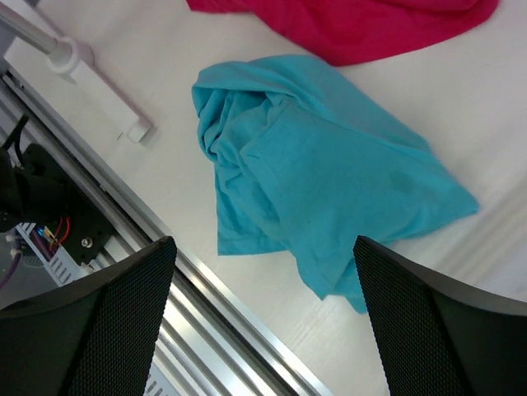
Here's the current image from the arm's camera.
Horizontally in the frame, is the teal garment at pixel x=319, y=169 to the right or left of the hand? Format: JSON
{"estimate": "right"}

In this photo, is the cloth at pixel x=348, y=32 on the right or the left side of the gripper? Format: JSON
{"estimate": "right"}

Suppose the gripper extends 5 inches forward. Do the fingertips end up beyond the point level with the cloth at pixel x=348, y=32? Format: JSON
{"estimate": false}

Looking at the picture, is the teal garment at pixel x=319, y=169 down or up from the cloth at pixel x=348, y=32? Just say which. Format: JSON
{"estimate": "down"}

